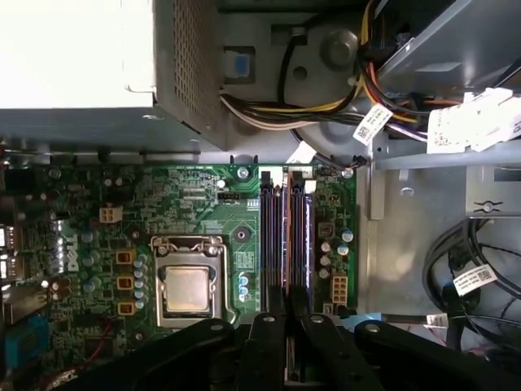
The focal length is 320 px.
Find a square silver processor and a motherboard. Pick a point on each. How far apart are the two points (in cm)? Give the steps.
Square silver processor: at (187, 283), depth ≈ 22.5 cm
Motherboard: at (131, 252), depth ≈ 22.1 cm
Offset in the image plane ≈ 4.4 cm
Depth offset = 22.5 − 22.1 = 0.4 cm
Total distance = √(offset in the image plane² + depth offset²) = √(4.4² + 0.4²) = 4.4 cm
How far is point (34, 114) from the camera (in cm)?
8.9
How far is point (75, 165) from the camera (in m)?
0.224
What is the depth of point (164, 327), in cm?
23.1
